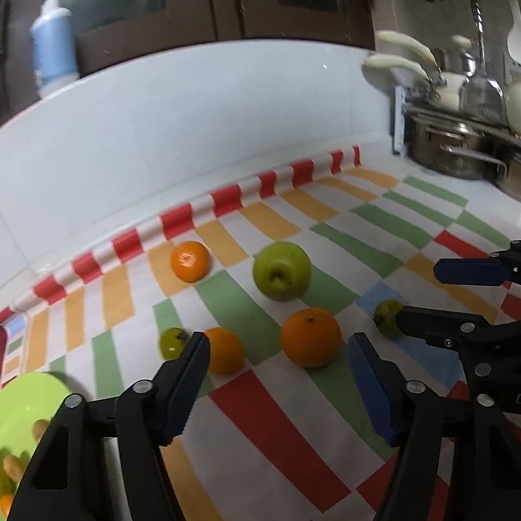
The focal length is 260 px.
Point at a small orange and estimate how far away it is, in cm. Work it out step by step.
Pixel: (191, 262)
Endpoints: (179, 244), (202, 278)
Apparent span = √((202 − 179)² + (278 − 244)²) = 41 px
Physical span ≈ 4.0 cm
Distance from the camera = focal length × physical span / apparent span = 260 × 4.0 / 41 = 25.4 cm
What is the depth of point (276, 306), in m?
0.219
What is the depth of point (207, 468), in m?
0.121
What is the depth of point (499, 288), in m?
0.193
